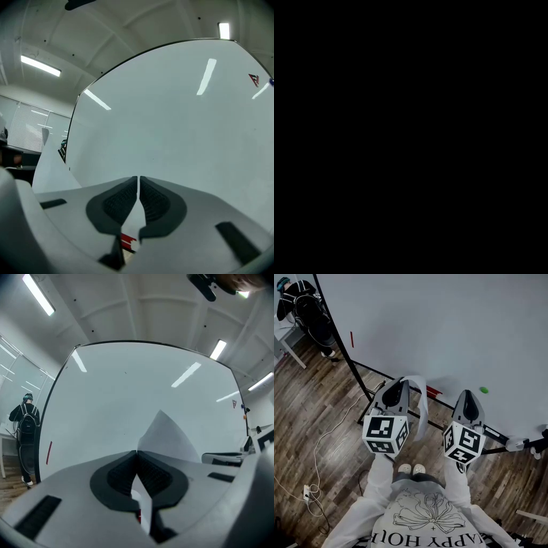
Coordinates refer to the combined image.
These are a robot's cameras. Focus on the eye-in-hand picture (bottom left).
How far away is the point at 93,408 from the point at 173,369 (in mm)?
386

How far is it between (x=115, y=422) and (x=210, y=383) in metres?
0.49

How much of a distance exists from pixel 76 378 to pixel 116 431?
1.129 feet

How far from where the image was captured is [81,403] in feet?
0.98

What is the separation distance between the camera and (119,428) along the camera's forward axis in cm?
27.1

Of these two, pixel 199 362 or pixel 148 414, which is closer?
pixel 148 414

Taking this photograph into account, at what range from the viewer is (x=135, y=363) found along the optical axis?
34.9cm

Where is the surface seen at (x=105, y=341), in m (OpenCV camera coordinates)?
(-0.204, -0.455, 0.413)

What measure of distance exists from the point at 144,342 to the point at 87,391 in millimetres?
433

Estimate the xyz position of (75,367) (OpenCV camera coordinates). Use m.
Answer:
(-0.345, -0.247, 0.358)

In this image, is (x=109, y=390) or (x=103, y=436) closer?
(x=103, y=436)

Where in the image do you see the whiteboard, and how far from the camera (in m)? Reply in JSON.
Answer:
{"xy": [126, 387], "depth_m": 0.314}

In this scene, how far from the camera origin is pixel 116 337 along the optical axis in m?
1.92

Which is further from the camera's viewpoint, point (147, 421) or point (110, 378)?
point (110, 378)

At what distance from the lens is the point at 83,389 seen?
31.7 cm

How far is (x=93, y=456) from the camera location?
243 millimetres

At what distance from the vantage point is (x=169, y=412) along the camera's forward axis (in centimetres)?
28.5

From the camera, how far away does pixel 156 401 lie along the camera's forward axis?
296 mm
